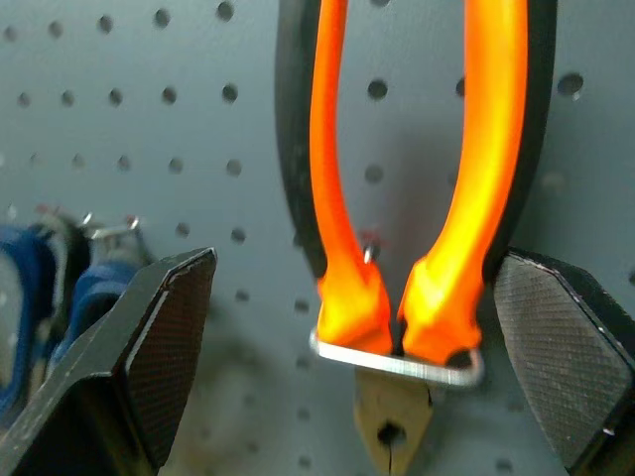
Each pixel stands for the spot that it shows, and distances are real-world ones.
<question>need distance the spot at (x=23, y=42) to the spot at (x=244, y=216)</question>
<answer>About 12.1 cm.</answer>
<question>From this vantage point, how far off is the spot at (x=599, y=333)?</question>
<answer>Close to 6.3 cm.</answer>
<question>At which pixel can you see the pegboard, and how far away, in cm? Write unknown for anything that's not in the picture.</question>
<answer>(x=149, y=128), 15.7 cm</answer>
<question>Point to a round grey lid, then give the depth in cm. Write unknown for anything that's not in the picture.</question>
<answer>unknown</answer>
